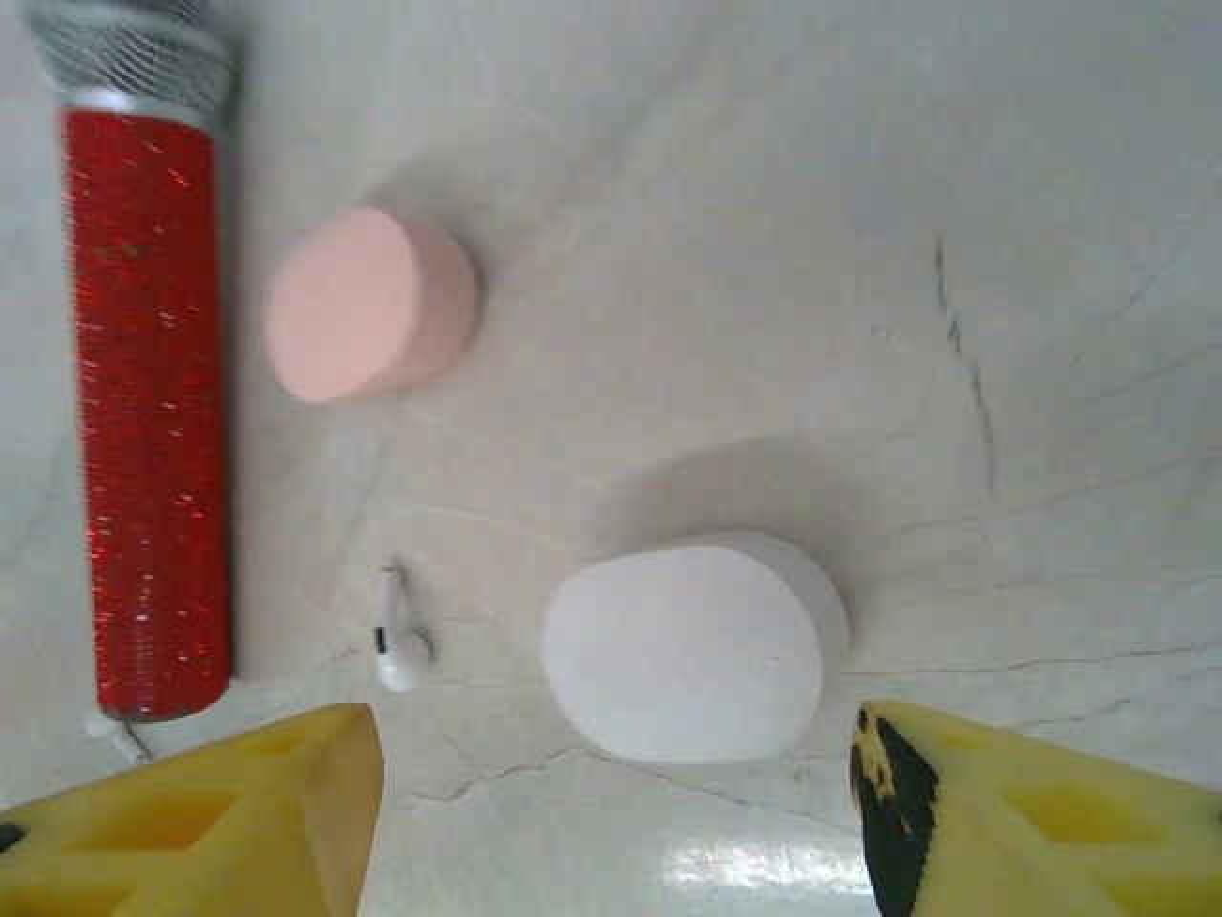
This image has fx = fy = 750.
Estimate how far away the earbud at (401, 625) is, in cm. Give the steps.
True size ≈ 3.5 cm
Opposite edges: (396, 564), (407, 689)
Size in the image = sqrt((407 - 396)^2 + (689 - 564)^2) = 125 px
Depth = focal length * true size / size in the image = 750 * 3.5 / 125 = 21.0 cm
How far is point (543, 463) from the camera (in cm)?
18.2
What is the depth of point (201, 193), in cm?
22.4
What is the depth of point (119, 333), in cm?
21.8
